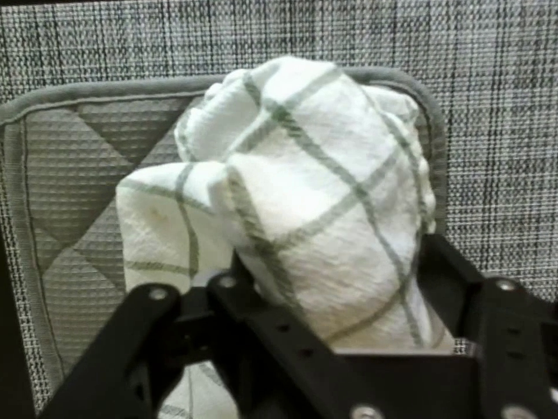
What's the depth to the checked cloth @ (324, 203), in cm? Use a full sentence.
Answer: Looking through the camera, the checked cloth @ (324, 203) is about 13.6 cm away.
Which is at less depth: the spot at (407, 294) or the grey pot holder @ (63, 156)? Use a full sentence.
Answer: Measured from the camera, the closer of the spot at (407, 294) and the grey pot holder @ (63, 156) is the spot at (407, 294).
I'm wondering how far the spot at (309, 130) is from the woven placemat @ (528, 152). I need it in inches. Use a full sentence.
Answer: A straight line from the woven placemat @ (528, 152) to the spot at (309, 130) would be 5.1 in long.
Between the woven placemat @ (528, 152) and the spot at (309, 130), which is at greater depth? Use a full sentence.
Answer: Of the woven placemat @ (528, 152) and the spot at (309, 130), the one with the larger depth is the woven placemat @ (528, 152).
